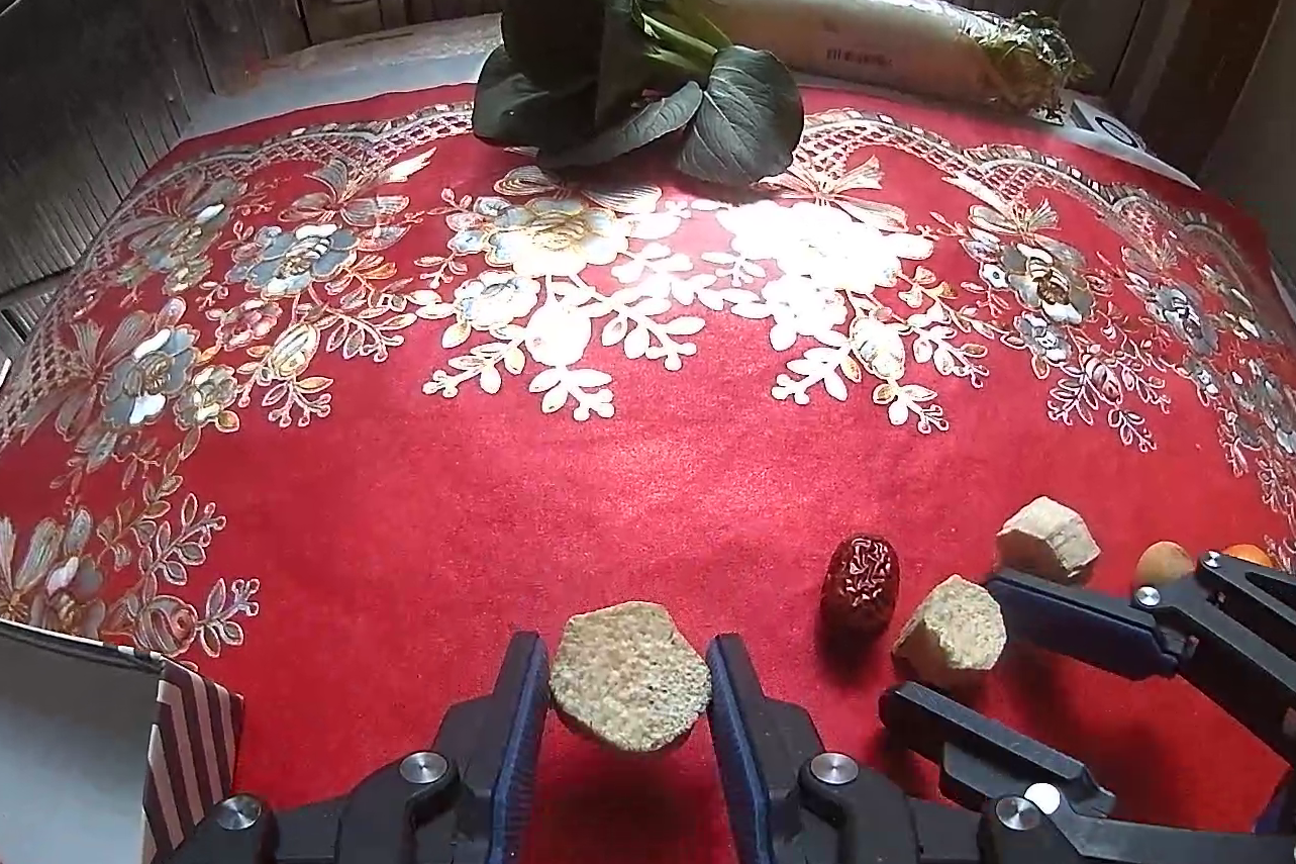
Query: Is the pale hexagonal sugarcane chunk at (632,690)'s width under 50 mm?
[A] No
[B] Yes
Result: [B]
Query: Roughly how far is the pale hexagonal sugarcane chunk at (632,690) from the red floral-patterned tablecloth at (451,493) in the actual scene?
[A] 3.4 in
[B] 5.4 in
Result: [A]
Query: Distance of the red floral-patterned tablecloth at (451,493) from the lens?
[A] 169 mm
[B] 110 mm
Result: [A]
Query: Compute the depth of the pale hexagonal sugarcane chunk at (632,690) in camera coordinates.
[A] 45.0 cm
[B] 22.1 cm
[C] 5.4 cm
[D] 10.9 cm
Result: [D]
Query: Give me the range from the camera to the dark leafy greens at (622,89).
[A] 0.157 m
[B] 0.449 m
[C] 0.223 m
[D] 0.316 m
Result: [C]
